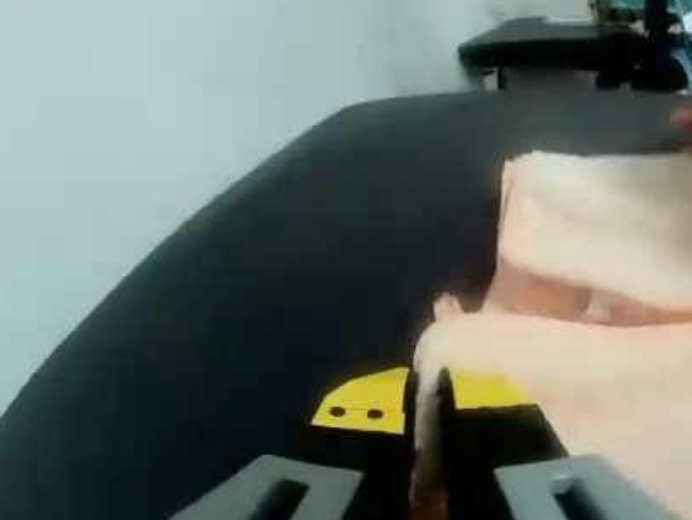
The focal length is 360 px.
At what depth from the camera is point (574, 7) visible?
167.3cm

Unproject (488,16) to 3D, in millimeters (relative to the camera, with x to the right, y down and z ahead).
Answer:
(580, -1066, 1239)

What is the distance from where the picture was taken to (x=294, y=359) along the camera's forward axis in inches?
8.68

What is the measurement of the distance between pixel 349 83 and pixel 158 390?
0.67 metres

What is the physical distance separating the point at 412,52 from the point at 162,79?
0.71 m

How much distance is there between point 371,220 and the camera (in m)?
0.32

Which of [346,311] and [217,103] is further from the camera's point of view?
[217,103]

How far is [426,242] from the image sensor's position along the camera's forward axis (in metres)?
0.27

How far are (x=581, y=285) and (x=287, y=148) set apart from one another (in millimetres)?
504

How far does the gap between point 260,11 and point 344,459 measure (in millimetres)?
613

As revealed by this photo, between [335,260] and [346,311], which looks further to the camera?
[335,260]

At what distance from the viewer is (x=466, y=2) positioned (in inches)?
41.43

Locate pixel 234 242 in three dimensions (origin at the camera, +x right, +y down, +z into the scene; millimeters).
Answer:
(-117, -15, 367)

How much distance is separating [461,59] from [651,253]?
3.953 feet

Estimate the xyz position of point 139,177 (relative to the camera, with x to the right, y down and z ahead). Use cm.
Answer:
(-26.9, -9.0, 40.3)

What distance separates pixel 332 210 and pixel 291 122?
0.32 m

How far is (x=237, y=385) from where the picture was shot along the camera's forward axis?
21.8 centimetres

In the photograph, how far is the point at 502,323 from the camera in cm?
13.2

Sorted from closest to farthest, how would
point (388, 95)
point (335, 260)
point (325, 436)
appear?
point (325, 436) → point (335, 260) → point (388, 95)

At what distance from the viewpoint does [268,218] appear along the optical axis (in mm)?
381

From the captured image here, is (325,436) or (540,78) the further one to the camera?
(540,78)

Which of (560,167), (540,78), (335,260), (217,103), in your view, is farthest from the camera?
(540,78)

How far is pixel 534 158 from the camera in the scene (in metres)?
0.24
